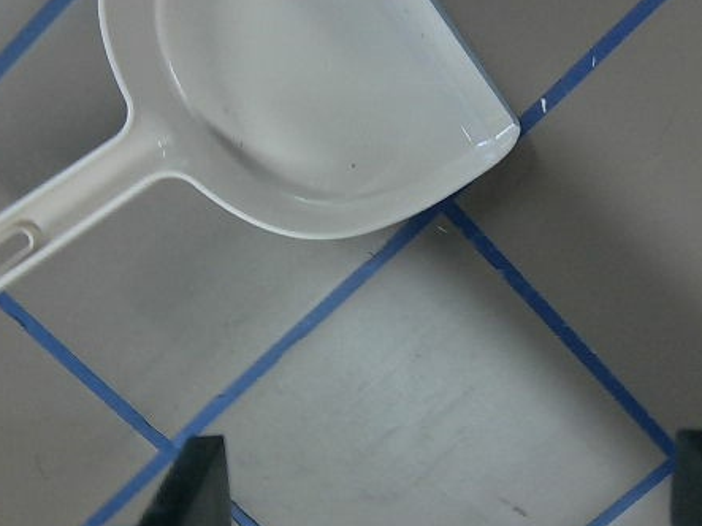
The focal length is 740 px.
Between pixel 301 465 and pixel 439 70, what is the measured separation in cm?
26.4

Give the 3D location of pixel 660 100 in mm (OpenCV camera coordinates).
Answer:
(185, -97, 432)

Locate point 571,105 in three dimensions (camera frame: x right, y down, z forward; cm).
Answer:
(13.1, -9.4, 43.4)

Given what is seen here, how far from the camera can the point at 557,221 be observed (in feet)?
1.473

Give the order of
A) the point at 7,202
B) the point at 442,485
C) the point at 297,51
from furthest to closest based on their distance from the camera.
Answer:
the point at 442,485
the point at 7,202
the point at 297,51

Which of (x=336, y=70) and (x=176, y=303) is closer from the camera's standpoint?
(x=336, y=70)

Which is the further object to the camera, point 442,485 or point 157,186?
point 442,485

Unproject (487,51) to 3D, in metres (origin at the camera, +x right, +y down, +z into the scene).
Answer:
(0.080, -0.124, 0.429)

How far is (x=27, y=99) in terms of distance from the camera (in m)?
0.444

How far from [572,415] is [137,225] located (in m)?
0.300

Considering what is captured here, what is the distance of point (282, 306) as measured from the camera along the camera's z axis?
465mm

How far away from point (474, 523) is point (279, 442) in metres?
0.141

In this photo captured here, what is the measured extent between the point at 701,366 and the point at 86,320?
39.0 centimetres

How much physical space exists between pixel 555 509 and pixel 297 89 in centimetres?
31.9

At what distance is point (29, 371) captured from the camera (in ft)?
1.570

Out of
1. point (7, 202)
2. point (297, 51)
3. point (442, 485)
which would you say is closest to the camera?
point (297, 51)

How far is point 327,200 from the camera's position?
44.5 centimetres

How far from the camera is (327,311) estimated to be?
46.5 centimetres

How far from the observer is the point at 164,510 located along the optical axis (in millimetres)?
115

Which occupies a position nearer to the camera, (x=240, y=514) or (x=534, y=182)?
(x=534, y=182)

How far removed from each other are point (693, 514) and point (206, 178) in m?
0.305

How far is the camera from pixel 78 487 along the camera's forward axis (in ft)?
1.621

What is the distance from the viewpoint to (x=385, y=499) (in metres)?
0.490
